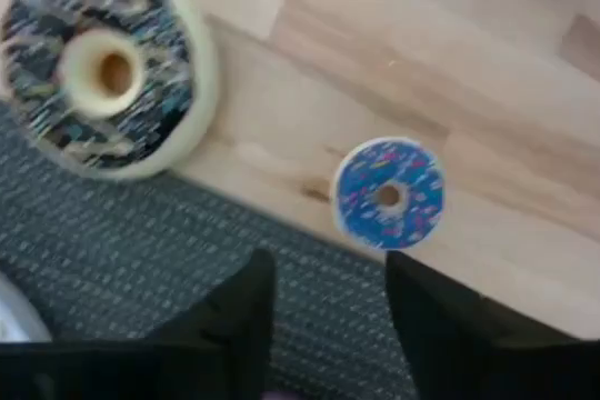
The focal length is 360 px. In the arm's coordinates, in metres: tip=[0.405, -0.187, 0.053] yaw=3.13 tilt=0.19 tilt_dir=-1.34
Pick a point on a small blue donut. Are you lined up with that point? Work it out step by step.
Small blue donut: at (390, 165)
Spot straight below the gripper: (327, 219)
Gap right in the picture ≈ 0.026 m
Gap up in the picture ≈ 0.027 m
Picture right, in the arm's axes = (cos(yaw), sin(yaw)) = (cos(3.13), sin(3.13)) = (-1.000, 0.012)
Picture up, in the arm's axes = (-sin(yaw), cos(yaw)) = (-0.012, -1.000)
Move = gap right × picture right + gap up × picture up = 0.026 × (-1.000, 0.012) + 0.027 × (-0.012, -1.000) = (-0.026, -0.027) m
Target = tip + move = (0.405, -0.187) + (-0.026, -0.027) = (0.379, -0.214) m
Length of the move = √((-0.026)² + (-0.027)²) = 0.037 m
Lined up (within 0.02 m)? 0.037 ≥ 0.02, so no
